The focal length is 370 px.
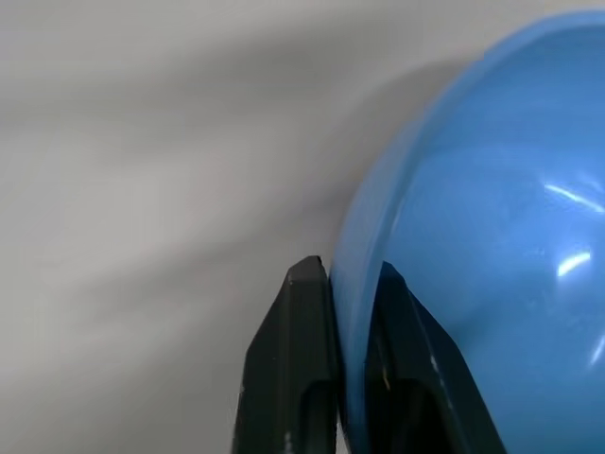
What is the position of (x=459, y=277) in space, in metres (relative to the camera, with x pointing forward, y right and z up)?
(0.120, 0.053, -0.017)

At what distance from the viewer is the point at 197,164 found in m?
0.11

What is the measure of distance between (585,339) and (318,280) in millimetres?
121

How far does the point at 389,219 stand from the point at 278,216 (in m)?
0.06

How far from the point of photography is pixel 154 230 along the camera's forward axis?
10.5cm

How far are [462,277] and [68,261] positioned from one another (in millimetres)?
118

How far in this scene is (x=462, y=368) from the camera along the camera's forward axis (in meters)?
0.06

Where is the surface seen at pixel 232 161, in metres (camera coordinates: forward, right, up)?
(0.113, -0.020, 0.020)

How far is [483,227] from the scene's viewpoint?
0.12 metres

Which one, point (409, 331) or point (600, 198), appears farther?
point (600, 198)

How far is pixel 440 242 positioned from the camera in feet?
0.39

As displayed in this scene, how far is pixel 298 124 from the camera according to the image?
0.12 meters

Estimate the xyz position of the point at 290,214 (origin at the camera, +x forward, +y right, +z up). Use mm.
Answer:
(118, -2, 4)

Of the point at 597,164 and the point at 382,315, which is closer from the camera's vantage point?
the point at 382,315

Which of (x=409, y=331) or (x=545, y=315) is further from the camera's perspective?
(x=545, y=315)

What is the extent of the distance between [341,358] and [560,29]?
7.2cm

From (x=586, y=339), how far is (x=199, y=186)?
0.476 ft

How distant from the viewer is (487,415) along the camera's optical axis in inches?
2.26

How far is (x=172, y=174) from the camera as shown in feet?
0.35

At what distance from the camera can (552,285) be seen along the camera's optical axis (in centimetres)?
12.8

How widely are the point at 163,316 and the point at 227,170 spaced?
4.6cm
